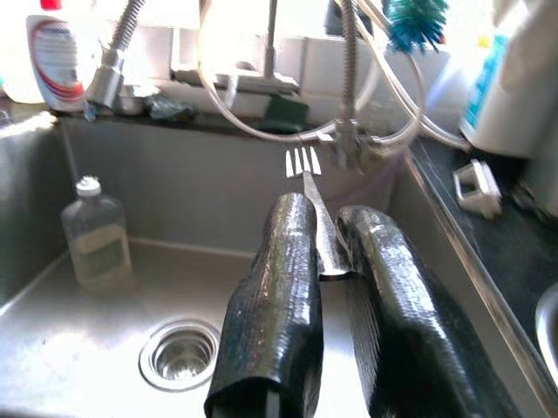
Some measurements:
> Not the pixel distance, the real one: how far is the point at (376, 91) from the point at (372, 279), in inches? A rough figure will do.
It comes to 18 in.
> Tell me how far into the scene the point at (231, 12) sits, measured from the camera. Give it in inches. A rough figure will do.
The point at (231, 12) sits about 19 in away.
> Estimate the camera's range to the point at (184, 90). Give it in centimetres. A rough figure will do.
Its depth is about 53 cm.
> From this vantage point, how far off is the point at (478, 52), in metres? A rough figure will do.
The point at (478, 52) sits about 0.46 m away.
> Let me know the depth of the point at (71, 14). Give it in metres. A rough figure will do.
About 0.48 m from the camera.
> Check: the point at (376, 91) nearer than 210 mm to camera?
No.
